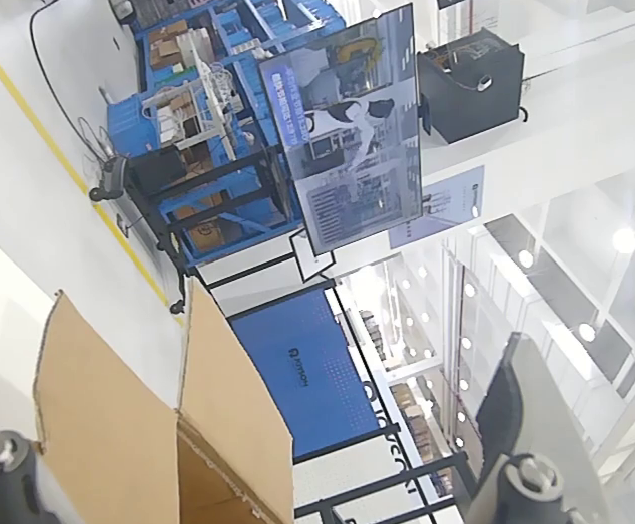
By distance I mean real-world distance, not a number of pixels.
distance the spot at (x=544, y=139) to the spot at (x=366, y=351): 2.1 m.
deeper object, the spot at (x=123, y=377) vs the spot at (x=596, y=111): The spot at (x=596, y=111).
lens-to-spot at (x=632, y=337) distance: 5.1 m.
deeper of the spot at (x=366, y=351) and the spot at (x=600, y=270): The spot at (x=600, y=270).
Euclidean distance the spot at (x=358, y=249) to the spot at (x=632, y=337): 3.2 m.
